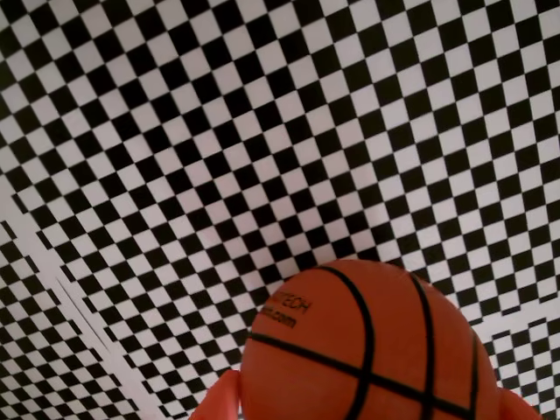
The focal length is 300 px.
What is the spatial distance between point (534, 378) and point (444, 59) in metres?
0.127

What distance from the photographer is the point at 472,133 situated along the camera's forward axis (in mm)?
88

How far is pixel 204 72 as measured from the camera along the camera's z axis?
0.084 m

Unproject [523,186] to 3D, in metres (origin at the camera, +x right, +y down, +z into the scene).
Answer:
(0.075, -0.008, 0.093)

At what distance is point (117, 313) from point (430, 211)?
113mm

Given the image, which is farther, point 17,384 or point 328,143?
point 17,384

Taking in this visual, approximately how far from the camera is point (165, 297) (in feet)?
0.355

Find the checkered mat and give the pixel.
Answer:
[262,131]

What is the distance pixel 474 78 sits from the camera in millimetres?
83

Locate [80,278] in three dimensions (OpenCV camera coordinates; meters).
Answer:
(-0.069, 0.022, 0.106)

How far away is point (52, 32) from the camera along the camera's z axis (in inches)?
3.18

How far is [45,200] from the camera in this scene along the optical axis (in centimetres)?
9.7

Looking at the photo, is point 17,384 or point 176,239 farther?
point 17,384

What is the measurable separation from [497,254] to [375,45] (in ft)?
0.253

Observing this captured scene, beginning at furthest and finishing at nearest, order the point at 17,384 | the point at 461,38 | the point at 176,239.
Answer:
the point at 17,384 > the point at 176,239 > the point at 461,38

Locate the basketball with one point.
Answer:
(367, 350)

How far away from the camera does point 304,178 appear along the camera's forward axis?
9.3 centimetres

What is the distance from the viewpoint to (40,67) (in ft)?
0.275

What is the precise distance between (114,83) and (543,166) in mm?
128
